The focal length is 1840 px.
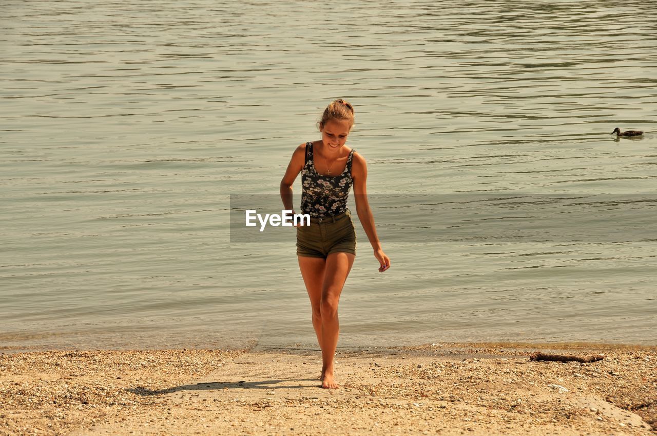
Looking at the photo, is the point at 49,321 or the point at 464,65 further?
the point at 464,65

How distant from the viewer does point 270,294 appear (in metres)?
20.2

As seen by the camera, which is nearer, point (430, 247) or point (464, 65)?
point (430, 247)

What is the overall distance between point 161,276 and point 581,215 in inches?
303

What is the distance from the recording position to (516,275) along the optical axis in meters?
21.3

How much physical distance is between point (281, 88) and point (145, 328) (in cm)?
3492

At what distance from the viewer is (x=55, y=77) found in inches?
2299

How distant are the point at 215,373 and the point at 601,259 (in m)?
9.62

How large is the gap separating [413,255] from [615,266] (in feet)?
8.67

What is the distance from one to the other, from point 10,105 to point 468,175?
1982 cm

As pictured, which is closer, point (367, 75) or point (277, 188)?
point (277, 188)

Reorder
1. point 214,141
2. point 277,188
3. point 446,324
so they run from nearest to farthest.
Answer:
point 446,324
point 277,188
point 214,141

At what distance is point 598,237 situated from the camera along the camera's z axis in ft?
80.6

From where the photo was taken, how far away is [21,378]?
13.5 meters

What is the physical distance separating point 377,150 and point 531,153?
10.7ft

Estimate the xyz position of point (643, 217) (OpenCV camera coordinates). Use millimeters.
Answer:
(4489, -11, 26266)

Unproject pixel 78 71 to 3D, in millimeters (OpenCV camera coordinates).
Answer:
(-8250, -4825, 60875)

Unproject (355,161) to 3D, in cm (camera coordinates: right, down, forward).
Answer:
(18, -37, 1206)

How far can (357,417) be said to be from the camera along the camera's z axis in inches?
436

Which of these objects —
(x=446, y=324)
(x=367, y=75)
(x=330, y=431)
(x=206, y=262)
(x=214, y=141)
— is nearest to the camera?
(x=330, y=431)

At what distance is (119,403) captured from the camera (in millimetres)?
11953

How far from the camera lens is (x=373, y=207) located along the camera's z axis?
1117 inches

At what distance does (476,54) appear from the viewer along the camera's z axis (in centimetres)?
6425
